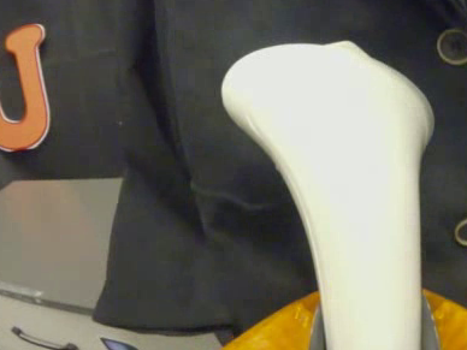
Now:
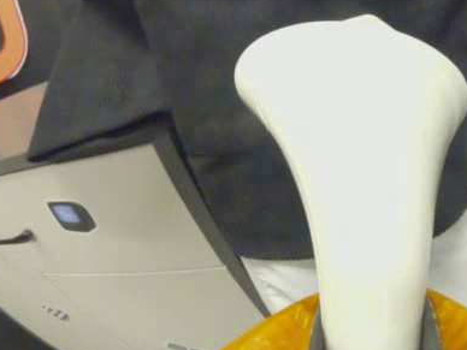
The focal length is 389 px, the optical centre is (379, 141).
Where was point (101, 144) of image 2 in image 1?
[164, 330]
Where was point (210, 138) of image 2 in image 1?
hidden
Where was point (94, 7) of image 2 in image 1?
[142, 181]
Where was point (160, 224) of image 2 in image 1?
out of view
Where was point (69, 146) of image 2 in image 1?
[131, 324]
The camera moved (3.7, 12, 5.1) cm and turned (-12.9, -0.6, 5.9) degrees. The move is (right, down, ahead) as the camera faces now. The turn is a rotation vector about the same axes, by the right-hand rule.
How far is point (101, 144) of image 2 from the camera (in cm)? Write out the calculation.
In image 1: (164, 330)
Lens distortion: too large to triangulate
Depth by eye: about 20.2 cm
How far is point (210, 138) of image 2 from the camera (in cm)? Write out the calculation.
In image 1: hidden, so can't triangulate
Depth by eye: about 20.4 cm
